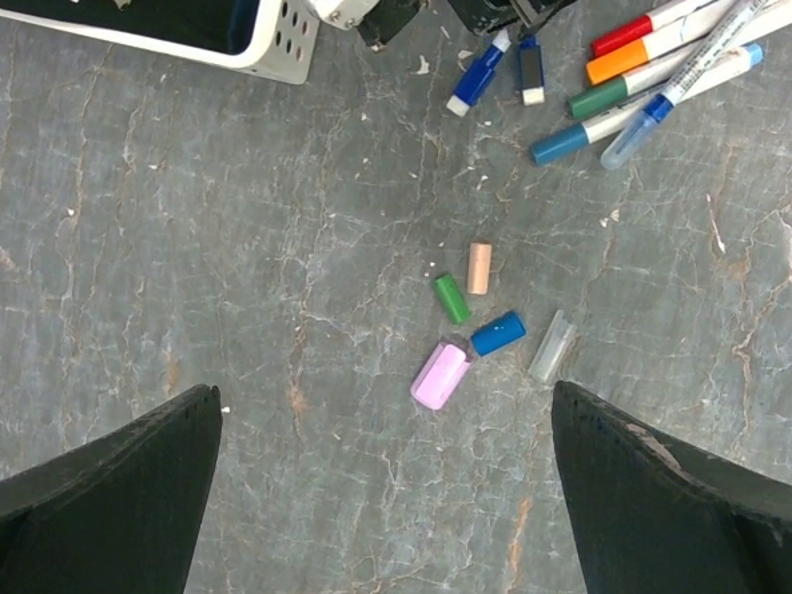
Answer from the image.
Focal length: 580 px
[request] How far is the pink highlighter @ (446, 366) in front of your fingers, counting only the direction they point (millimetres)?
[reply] 123
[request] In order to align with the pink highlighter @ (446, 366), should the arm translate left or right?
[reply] right
